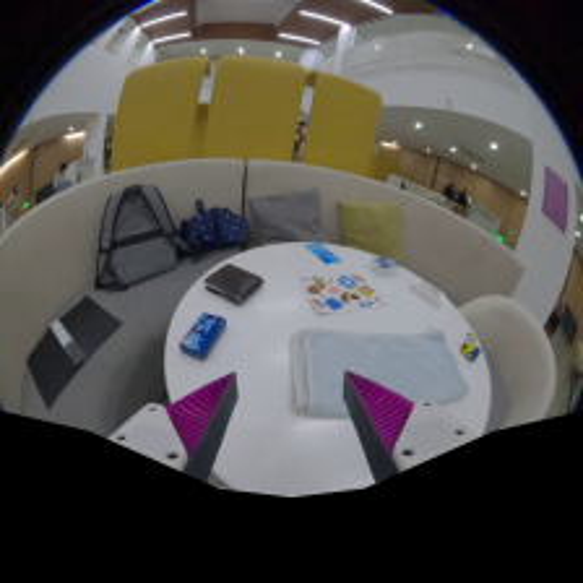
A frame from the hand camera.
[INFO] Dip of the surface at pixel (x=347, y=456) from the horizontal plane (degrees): 0 degrees
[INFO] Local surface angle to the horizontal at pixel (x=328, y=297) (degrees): 1 degree
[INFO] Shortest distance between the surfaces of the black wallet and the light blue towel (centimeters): 14 cm
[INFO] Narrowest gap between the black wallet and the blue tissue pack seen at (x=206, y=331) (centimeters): 7 cm
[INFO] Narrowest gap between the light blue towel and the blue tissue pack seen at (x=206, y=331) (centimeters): 13 cm
